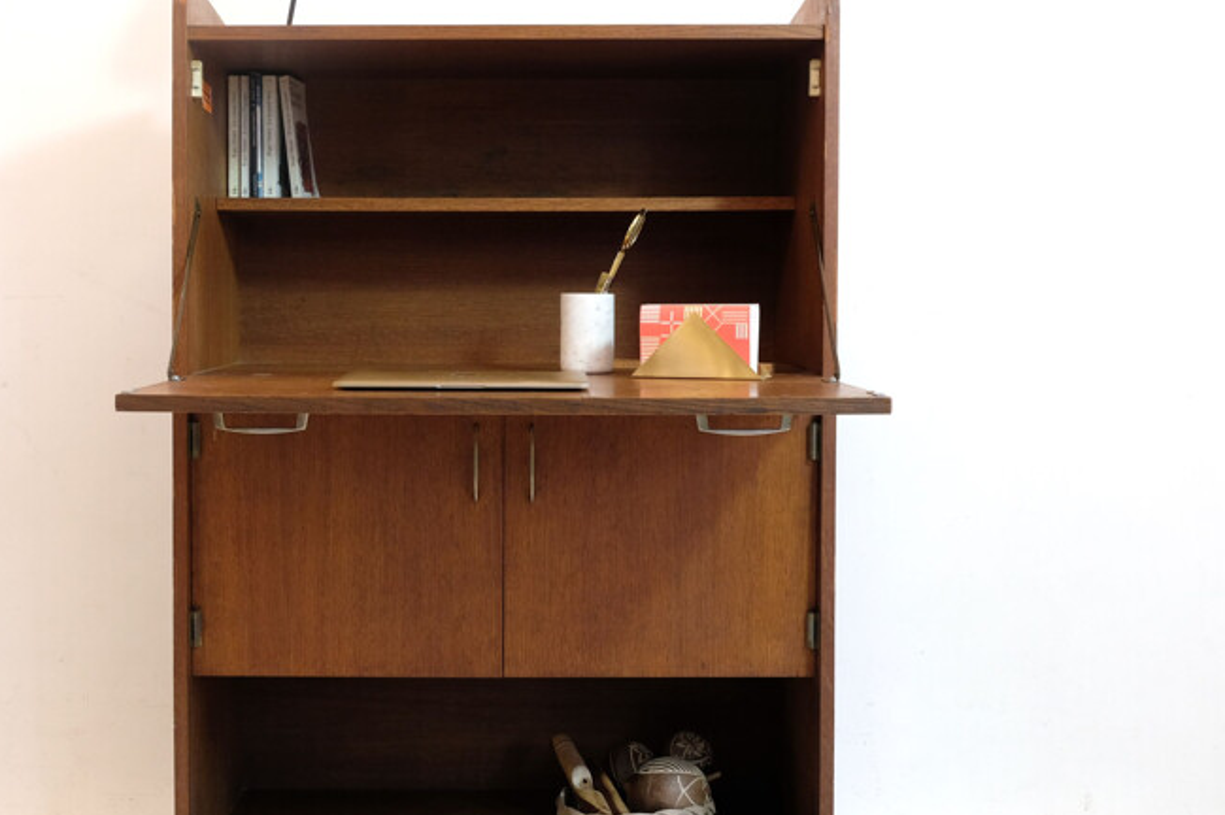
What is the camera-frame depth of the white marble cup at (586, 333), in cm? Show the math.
Opposite edges: (586, 292), (586, 373)
Physical size parallel to the image plane ~ 13.8 cm
Size in the image = 373 - 292 = 81 px
Focal length ~ 1420 px
Depth = focal length * physical size / size in the image = 1420 * 13.8 / 81 = 241.9 cm
